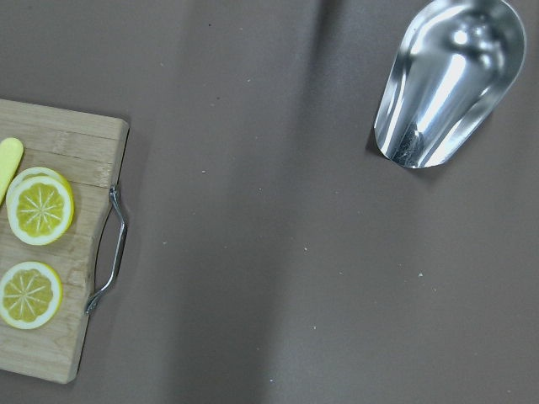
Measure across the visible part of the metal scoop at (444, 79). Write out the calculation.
Physical span ≈ 9.2 cm
Opposite edges: (395, 56), (497, 104)
Span in pixels = √((497 - 395)² + (104 - 56)²) = 113 px
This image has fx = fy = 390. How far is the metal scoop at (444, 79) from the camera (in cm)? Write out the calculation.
Distance from the camera = focal length · physical span / span in pixels = 390 · 9.2 / 113 = 31.8 cm
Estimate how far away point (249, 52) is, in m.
0.368
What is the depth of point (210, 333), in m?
0.346
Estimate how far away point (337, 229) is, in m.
0.348
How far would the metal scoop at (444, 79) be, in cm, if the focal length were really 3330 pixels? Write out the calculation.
Distance from the camera = focal length · physical span / span in pixels = 3330 · 9.2 / 113 = 271.1 cm
